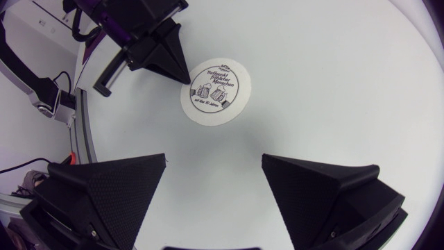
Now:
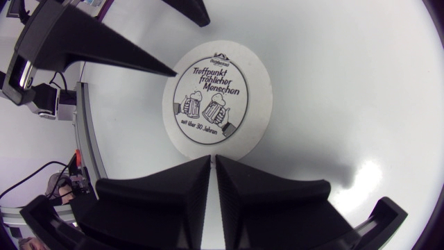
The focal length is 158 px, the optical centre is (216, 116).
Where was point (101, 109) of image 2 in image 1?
[105, 120]
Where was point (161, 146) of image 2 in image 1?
[175, 156]
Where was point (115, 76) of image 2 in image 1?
[127, 95]
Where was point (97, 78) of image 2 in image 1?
hidden
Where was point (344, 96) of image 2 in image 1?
[299, 130]
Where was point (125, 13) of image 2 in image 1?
hidden
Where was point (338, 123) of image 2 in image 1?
[294, 144]
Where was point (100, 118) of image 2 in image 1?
[102, 128]
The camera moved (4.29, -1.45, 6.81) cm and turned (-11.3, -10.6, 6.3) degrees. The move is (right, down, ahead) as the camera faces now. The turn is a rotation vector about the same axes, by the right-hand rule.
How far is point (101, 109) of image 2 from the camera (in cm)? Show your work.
Match in image 1: (105, 120)
Lens distortion: too large to triangulate
Depth by eye ~ 25.6 cm
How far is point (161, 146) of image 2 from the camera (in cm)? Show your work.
Match in image 1: (175, 156)
Lens distortion: small
With the camera's turn undone = (175, 156) rotated by (11.3, 10.6, -6.3) degrees = (209, 126)
Parallax in x = 209 - 161 = 48 px
Pixels from centre = 209 - 216 = -7 px
Depth = (focal length * move right - pixels from centre * move ahead) / parallax = (158 * 4.29 - (-7) * 6.81) / 48 = (677.82 - (-47.67)) / 48 = 725.49 / 48 = 15.1 cm
